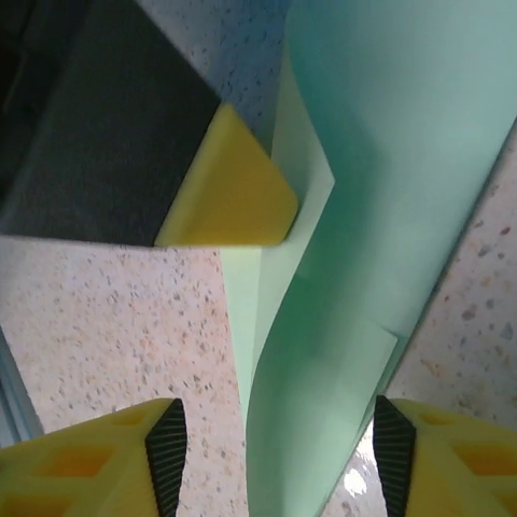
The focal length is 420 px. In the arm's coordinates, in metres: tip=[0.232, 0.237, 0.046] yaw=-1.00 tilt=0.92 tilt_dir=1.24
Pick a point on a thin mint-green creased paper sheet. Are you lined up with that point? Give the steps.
Thin mint-green creased paper sheet: pixel (403, 92)
Spot straight below the gripper: (367, 402)
Error right in the picture ≈ 0.020 m
Error up in the picture ≈ 0.092 m
Picture right, in the arm's axes = (cos(yaw), sin(yaw)) = (cos(-1.00), sin(-1.00)) = (0.540, -0.841)
Picture up, in the arm's axes = (-sin(yaw), cos(yaw)) = (0.841, 0.540)
Move = error right * picture right + error up * picture up = 0.020 * (0.540, -0.841) + 0.092 * (0.841, 0.540) = (0.088, 0.033) m
New position = tip + move = (0.232, 0.237) + (0.088, 0.033) = (0.320, 0.270) m
Length of the move = sqrt(0.088^2 + 0.033^2) = 0.094 m
Lined up (within 0.02 m)? 0.094 >= 0.02, so no
